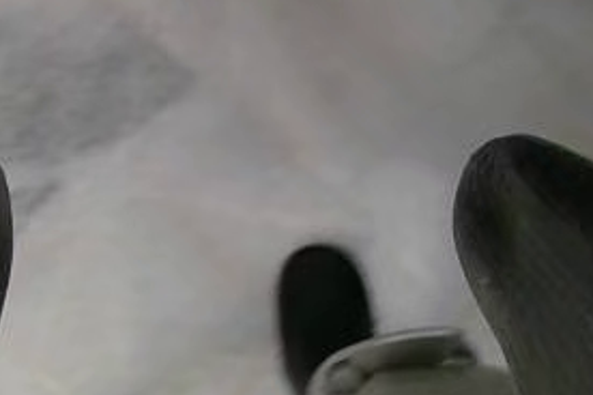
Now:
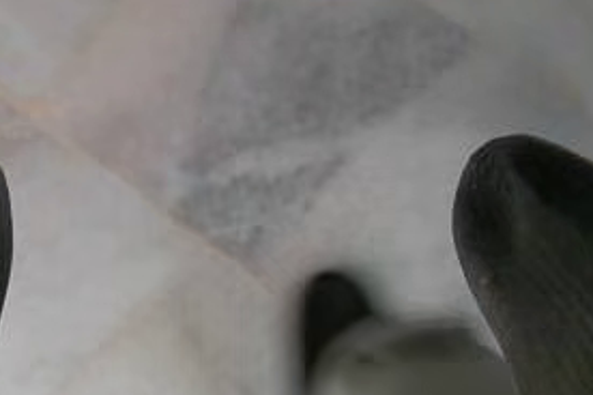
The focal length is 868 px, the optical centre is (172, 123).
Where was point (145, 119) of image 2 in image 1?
out of view
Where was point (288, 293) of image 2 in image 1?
out of view
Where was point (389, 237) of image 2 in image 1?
[93, 267]
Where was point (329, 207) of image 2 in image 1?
[39, 233]
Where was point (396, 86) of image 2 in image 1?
[116, 119]
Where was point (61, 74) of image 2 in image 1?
out of view
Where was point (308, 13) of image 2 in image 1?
[40, 40]
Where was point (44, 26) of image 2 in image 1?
out of view
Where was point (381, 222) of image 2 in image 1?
[87, 251]
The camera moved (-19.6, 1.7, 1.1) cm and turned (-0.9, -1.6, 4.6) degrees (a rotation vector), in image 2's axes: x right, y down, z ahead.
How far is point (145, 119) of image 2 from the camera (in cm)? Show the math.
In image 1: out of view, so can't triangulate
Estimated depth ≈ 67.6 cm
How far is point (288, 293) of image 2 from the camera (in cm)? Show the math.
In image 1: out of view, so can't triangulate
Estimated depth ≈ 65.4 cm
